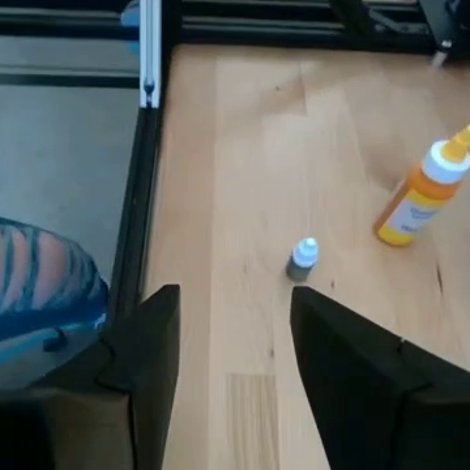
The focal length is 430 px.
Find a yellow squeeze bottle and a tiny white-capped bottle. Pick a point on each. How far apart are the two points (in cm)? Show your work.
Yellow squeeze bottle: at (427, 189), depth ≈ 29.4 cm
Tiny white-capped bottle: at (304, 252), depth ≈ 30.6 cm
Offset in the image plane ≈ 9.4 cm
Depth offset = 30.6 - 29.4 = 1.2 cm
Distance = √(offset in the image plane² + depth offset²) = √(9.4² + 1.2²) = 9.5 cm
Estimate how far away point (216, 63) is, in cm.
47.6
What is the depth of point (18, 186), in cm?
137.4
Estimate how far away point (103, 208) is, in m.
1.33
